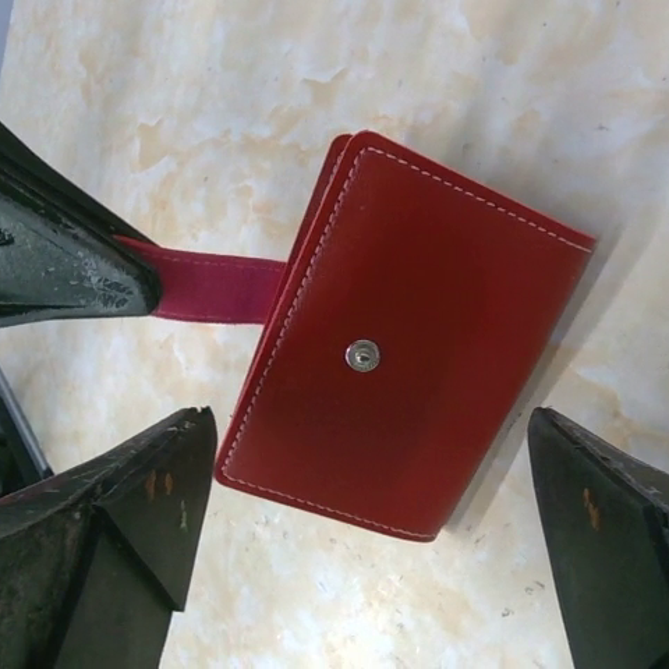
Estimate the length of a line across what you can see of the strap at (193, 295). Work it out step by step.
Real size: about 1.9 cm
Endpoints: (189, 321), (200, 252)
Size in pixels = sqrt((200 - 189)^2 + (321 - 252)^2) = 70 px
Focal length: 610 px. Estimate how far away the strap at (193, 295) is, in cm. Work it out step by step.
Depth = focal length * real size / size in pixels = 610 * 1.9 / 70 = 16.6 cm
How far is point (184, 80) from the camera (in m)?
0.324
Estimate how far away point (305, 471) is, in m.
0.172
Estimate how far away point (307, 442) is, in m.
0.169
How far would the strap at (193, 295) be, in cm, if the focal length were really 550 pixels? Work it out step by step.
Depth = focal length * real size / size in pixels = 550 * 1.9 / 70 = 14.9 cm
